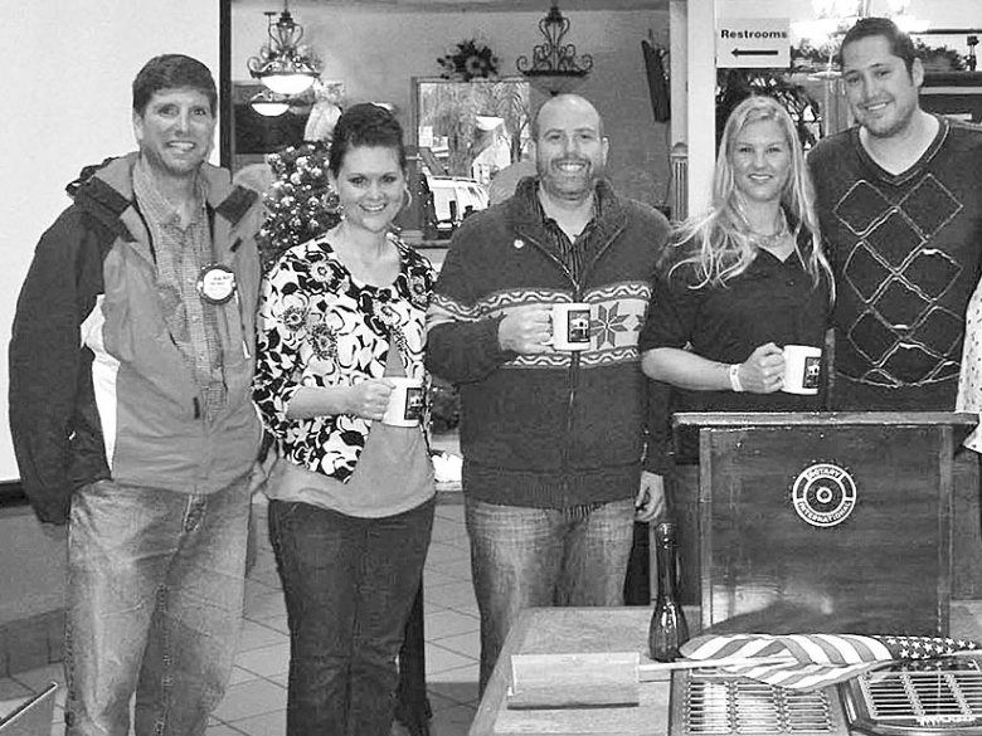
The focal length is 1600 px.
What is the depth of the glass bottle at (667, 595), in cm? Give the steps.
Edges: (668, 521), (668, 662)
Actual span ≈ 22.4 cm
Span in pixels = 662 - 521 = 141 px
Depth = focal length * actual span / span in pixels = 1600 * 22.4 / 141 = 254.2 cm
